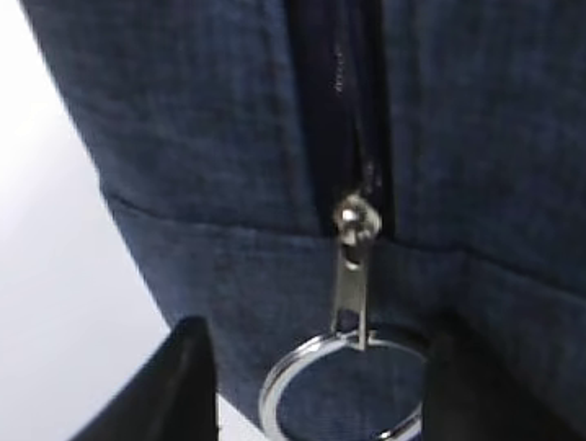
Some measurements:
Which of these is closer to the viewer: point x=369, y=440 or point x=221, y=182? Answer in JSON.
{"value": "point x=221, y=182"}
Which of these is closer to the viewer: point x=126, y=345 or point x=196, y=26? Answer in JSON.
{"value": "point x=196, y=26"}
Which of these is closer to the viewer: point x=412, y=175 or point x=30, y=366? Answer in JSON.
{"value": "point x=412, y=175"}
Along the viewing direction, how far away is point x=5, y=285, in cm? Answer in JSON.
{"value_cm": 28.2}
Based on this photo, what's the distance between point x=196, y=26 and point x=221, y=182, in cm? Answer in JSON.
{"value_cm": 2.5}
Determine the distance from point x=369, y=440 to point x=412, y=175. (Unit: cm) Answer in JSON.
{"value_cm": 7.2}
